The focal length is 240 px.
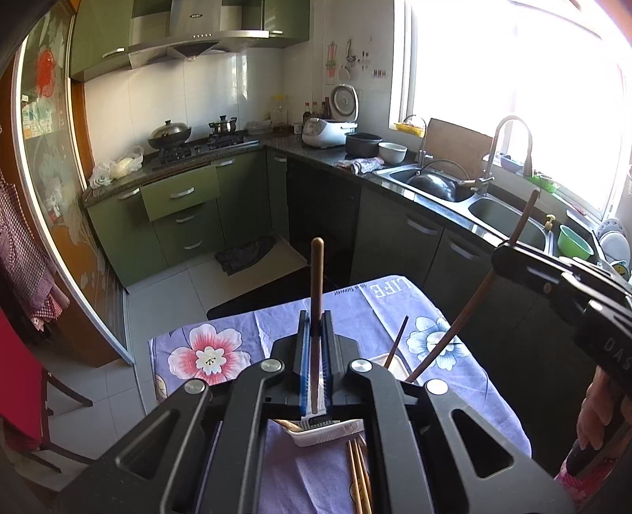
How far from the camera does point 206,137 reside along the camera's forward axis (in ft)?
5.557

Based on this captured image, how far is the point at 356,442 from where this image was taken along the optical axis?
0.967 feet

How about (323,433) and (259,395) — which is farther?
(323,433)

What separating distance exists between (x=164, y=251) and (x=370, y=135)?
1524 millimetres

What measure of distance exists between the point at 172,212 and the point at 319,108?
1.313 metres

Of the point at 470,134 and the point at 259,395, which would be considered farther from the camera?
the point at 470,134

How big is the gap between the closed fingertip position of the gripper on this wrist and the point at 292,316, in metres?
0.381

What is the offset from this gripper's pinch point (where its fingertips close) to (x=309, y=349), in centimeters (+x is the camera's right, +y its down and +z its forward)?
(-0.2, 0.1, -3.8)

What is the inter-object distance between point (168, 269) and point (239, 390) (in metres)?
1.814

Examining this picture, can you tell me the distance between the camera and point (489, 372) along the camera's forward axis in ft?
2.306

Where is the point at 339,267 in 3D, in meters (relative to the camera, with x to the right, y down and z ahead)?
(0.145, 0.049, 1.360)

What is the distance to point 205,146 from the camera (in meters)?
1.463

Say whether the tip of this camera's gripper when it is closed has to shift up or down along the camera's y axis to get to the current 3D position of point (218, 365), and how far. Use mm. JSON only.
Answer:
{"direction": "down", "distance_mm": 164}

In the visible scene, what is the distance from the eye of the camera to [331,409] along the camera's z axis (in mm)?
65

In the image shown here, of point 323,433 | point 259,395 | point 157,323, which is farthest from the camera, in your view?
point 157,323

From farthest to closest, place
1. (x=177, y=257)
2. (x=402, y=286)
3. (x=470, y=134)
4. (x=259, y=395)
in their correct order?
(x=177, y=257) → (x=470, y=134) → (x=402, y=286) → (x=259, y=395)

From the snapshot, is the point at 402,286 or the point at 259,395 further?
the point at 402,286

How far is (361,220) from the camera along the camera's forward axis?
42.09 inches

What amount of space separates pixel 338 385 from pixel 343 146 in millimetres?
1520

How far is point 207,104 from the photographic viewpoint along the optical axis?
154.6 cm

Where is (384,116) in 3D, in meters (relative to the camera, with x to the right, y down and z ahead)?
(0.449, -0.906, 1.315)

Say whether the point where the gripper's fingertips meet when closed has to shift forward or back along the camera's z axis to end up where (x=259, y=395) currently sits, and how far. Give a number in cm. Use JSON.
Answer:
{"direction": "back", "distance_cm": 6.6}

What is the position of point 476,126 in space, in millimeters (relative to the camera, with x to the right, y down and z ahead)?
(889, -724, 958)

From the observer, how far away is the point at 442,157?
105.9cm

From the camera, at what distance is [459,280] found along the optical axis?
29.33 inches

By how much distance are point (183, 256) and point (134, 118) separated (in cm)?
117.0

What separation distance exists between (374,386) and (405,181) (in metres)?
1.130
